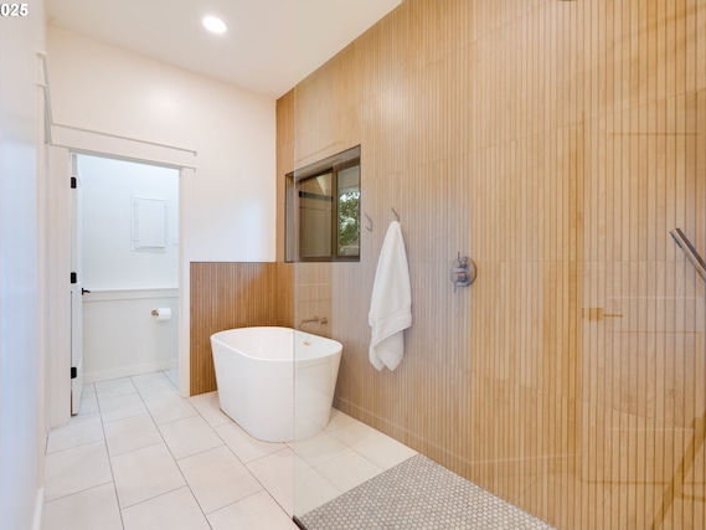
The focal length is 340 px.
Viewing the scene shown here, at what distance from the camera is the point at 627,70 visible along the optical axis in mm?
1186

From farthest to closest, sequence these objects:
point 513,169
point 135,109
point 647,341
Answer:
point 135,109 → point 513,169 → point 647,341

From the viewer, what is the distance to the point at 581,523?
1.34 m

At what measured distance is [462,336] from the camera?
70.3 inches

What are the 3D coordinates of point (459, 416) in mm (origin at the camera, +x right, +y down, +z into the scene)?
(572, 806, 1793)

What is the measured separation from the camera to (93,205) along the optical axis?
3430mm

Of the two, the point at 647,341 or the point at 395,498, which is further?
the point at 395,498

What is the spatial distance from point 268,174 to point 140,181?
1.35 metres

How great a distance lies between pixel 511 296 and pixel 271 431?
1727 millimetres

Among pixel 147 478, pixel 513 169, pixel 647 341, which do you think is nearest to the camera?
pixel 647 341

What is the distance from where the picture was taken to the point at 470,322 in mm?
1739

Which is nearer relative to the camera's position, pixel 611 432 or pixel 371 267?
pixel 611 432

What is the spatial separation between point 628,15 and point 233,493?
266 centimetres

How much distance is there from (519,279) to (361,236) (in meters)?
1.05

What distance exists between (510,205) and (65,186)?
9.59 ft

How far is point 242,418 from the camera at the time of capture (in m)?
2.43

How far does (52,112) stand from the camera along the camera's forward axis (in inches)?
96.3

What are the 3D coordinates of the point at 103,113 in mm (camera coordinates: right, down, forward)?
(-1852, -1129, 2639)

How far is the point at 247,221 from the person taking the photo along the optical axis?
3367 millimetres

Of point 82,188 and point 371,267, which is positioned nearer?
point 371,267

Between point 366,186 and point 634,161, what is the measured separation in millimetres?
1426

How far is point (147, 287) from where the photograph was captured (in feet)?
12.0

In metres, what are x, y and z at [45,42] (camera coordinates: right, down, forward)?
(-1.98, -1.43, 2.30)
